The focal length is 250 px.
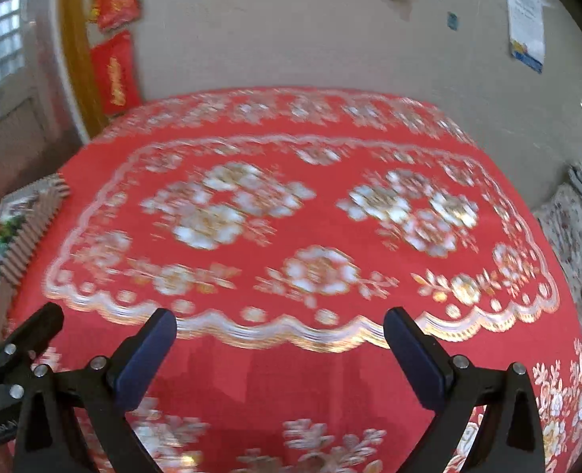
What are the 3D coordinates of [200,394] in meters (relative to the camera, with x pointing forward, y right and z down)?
(0.116, -0.053, 0.094)

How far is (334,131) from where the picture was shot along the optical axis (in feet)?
1.11

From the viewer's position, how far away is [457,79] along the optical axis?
438 mm

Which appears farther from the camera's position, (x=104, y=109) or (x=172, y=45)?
(x=104, y=109)

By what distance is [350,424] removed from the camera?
0.348ft

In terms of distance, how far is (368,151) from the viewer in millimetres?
300

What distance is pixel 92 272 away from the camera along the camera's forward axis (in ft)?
0.55

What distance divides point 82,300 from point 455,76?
0.84 m

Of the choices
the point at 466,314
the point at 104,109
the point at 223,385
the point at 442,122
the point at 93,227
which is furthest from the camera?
the point at 104,109

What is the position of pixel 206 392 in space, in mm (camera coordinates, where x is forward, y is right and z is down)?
(117, -49, 93)

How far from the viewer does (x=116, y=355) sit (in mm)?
60

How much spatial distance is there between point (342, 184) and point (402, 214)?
0.07 m

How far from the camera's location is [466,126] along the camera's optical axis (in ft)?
1.74

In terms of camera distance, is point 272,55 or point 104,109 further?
point 104,109

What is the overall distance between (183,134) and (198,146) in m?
0.07

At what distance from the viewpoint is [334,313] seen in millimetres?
155

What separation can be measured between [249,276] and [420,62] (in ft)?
2.11

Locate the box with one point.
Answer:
[33, 224]
